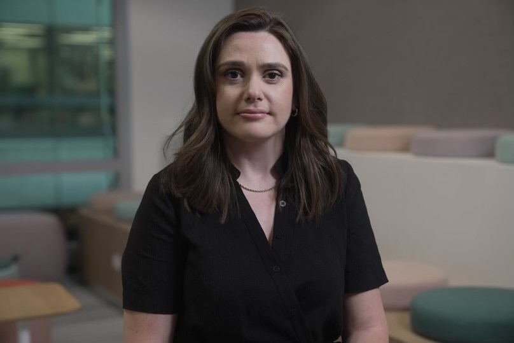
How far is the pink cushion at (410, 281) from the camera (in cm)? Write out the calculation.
Opposite edges: (383, 285), (446, 285)
Actual size ≈ 21.0 cm
Size in the image = 446 − 383 = 63 px
Focal length ≈ 770 px
Distance = focal length × actual size / size in the image = 770 × 21.0 / 63 = 256.7 cm
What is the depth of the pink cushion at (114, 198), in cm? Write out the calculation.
Opposite edges: (90, 206), (142, 193)
Actual size ≈ 37.4 cm
Size in the image = √((142 − 90)² + (206 − 193)²) = 54 px
Distance = focal length × actual size / size in the image = 770 × 37.4 / 54 = 533.3 cm
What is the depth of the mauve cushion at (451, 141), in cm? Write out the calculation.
Opposite edges: (410, 142), (495, 142)
Actual size ≈ 33.9 cm
Size in the image = 495 − 410 = 85 px
Distance = focal length × actual size / size in the image = 770 × 33.9 / 85 = 307.1 cm
